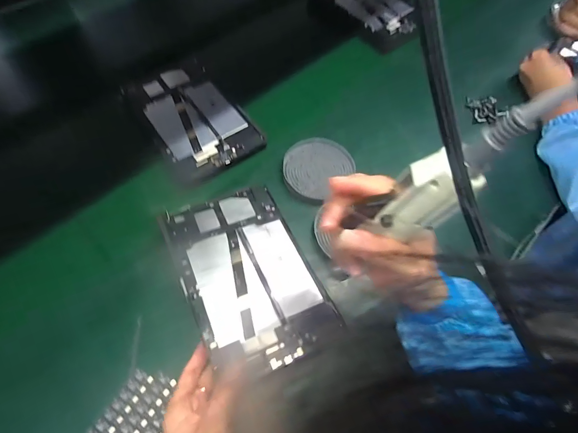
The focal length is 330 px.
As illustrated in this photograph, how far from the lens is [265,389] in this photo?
0.334 m

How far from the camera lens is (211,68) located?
2.020 ft

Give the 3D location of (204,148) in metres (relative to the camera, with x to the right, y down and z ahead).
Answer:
(-0.135, -0.109, 0.521)

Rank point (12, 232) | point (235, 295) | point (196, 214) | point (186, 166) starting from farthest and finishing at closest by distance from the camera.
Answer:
point (12, 232), point (186, 166), point (196, 214), point (235, 295)

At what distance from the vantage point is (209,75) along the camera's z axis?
0.616 m

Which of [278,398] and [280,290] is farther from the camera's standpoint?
[280,290]

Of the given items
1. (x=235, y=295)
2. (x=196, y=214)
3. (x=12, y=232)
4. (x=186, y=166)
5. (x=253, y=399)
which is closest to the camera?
(x=253, y=399)

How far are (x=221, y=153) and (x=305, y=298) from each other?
0.268 metres

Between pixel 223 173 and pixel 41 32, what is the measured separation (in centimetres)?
62.5

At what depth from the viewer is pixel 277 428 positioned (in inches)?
12.54

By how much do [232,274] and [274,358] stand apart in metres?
0.111

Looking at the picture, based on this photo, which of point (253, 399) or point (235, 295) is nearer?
point (253, 399)

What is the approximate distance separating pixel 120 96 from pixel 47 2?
1.249 ft

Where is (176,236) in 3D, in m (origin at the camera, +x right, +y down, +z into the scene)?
(-0.146, 0.026, 0.428)

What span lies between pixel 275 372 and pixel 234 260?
141 mm

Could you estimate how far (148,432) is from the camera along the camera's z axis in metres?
0.369

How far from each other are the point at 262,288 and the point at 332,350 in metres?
0.107

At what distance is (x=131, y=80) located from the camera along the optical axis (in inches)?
22.57

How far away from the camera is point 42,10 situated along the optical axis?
0.718 meters

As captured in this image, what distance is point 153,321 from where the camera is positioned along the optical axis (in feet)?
1.374

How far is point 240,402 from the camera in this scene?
32.2cm

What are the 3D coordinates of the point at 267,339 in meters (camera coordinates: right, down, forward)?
(-0.023, 0.136, 0.362)

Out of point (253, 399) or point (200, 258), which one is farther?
point (200, 258)
